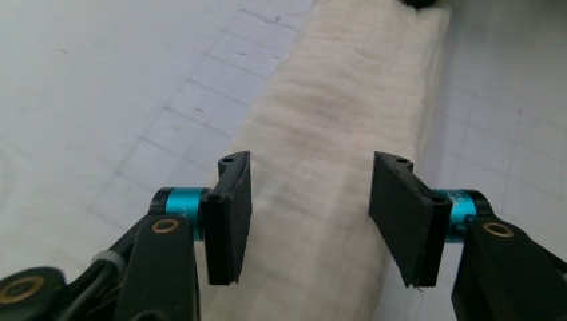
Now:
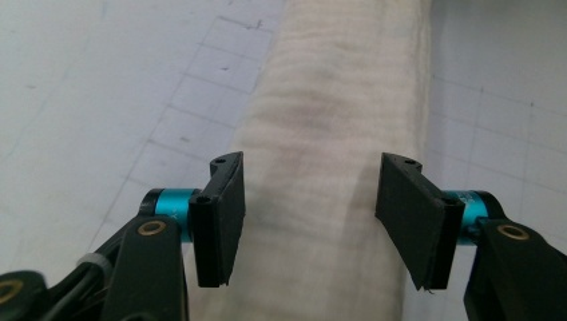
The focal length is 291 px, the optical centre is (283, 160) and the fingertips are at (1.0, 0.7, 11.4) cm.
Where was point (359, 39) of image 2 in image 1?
[378, 49]
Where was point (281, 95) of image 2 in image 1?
[300, 83]
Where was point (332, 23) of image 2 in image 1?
[356, 31]
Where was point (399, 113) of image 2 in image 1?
[405, 116]
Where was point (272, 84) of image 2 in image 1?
[293, 73]
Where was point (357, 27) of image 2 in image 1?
[378, 39]
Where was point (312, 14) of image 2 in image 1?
[339, 20]
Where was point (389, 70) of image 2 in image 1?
[401, 78]
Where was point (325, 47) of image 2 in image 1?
[346, 50]
